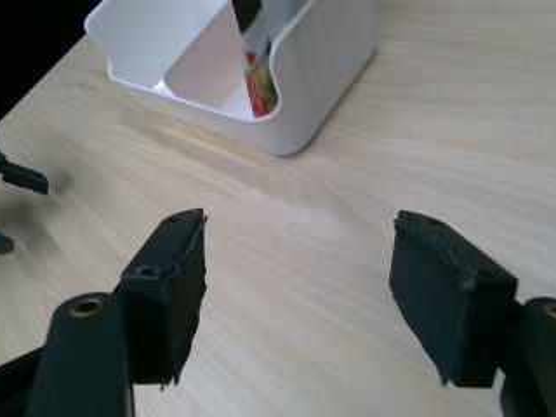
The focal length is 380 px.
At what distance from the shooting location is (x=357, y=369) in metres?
0.193

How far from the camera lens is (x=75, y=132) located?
427 millimetres

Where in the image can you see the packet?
[258,82]

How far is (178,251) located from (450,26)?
294 millimetres

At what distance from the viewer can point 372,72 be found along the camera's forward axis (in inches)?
11.51

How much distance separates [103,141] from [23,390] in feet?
1.237

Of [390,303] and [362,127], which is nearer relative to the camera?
[390,303]

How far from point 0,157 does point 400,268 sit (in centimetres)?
38.0

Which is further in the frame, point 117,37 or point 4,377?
point 117,37

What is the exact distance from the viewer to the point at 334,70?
25.9 centimetres

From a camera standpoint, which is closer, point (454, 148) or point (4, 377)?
point (4, 377)

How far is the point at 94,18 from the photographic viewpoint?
1.089 feet

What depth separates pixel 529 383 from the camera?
0.204 ft

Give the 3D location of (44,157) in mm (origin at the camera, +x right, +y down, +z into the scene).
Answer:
(-273, -60, 428)

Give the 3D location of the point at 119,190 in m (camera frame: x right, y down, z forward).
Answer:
(-0.146, -0.017, 0.342)

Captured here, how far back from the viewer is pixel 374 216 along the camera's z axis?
9.12 inches

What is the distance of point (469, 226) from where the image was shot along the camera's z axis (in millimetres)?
208

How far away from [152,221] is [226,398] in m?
0.153
